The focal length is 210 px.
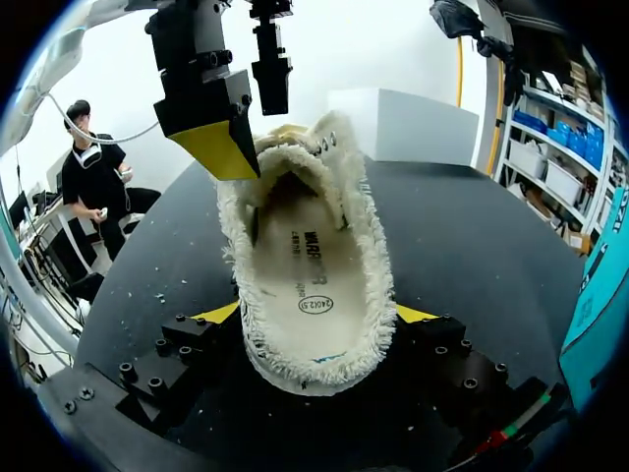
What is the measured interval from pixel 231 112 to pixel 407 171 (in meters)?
0.34

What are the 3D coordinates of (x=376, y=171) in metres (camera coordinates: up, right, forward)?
(0.102, 0.100, 0.318)

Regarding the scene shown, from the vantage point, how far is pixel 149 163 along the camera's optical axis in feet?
4.02

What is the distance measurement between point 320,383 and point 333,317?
0.117ft

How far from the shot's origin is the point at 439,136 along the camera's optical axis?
34.5 centimetres

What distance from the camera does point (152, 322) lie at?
0.10 metres

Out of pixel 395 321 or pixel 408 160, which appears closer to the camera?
pixel 395 321

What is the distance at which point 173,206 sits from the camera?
0.786 feet

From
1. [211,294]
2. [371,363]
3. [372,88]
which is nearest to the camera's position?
[371,363]

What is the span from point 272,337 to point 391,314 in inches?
2.04

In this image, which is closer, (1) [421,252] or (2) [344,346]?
(2) [344,346]

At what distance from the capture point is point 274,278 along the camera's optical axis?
0.384ft

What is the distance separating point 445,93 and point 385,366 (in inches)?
82.17

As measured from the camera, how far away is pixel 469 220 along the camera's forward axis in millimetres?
203

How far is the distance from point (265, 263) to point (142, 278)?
0.13 metres

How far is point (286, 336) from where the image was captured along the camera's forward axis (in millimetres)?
85

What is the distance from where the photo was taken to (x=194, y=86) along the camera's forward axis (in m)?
0.04

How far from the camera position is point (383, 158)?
1.196 ft

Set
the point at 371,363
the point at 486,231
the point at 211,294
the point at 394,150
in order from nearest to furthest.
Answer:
the point at 371,363 → the point at 211,294 → the point at 486,231 → the point at 394,150

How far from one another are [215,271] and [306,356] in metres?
0.10

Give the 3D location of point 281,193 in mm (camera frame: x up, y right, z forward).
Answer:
(29, -24, 146)

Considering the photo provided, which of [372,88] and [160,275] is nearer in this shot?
[160,275]

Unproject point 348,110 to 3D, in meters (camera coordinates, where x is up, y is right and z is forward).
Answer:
(0.299, 0.080, 0.438)
